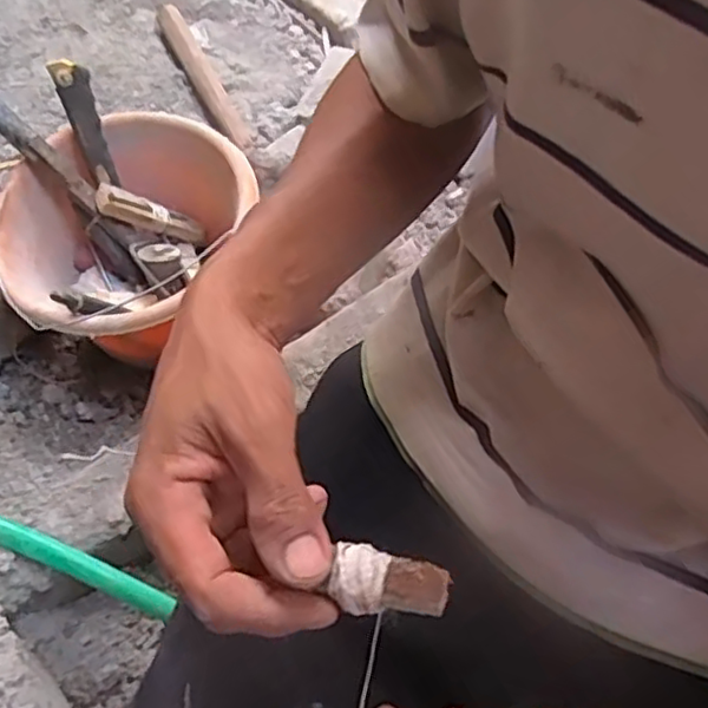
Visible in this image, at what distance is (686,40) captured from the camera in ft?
0.79

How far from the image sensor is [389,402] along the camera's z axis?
0.45 metres

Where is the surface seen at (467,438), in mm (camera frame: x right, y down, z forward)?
(63, 47, 416)

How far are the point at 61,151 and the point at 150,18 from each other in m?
0.41

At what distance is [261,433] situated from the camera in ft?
0.92

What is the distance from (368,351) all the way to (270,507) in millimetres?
235

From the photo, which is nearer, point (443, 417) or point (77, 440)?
point (443, 417)

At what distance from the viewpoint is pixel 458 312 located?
1.465 ft

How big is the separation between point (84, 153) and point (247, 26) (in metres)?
0.47

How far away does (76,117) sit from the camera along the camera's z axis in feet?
2.35

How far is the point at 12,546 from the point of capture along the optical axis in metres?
0.58

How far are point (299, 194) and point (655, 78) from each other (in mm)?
173

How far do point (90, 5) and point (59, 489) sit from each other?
0.70 m

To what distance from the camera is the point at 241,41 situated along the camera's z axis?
1.07 metres

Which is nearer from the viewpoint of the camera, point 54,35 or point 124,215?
point 124,215

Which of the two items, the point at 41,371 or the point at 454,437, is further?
the point at 41,371

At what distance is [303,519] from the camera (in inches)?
10.68

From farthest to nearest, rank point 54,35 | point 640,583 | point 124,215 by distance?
point 54,35
point 124,215
point 640,583

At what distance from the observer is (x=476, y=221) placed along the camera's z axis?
1.490ft

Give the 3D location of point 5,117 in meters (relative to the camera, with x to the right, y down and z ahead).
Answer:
(-0.320, -0.217, 0.686)

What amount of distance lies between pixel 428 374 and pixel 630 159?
194 mm

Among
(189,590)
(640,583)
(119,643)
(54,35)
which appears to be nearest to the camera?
(189,590)

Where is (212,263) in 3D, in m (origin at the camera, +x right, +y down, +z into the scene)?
(-0.062, -0.040, 0.329)
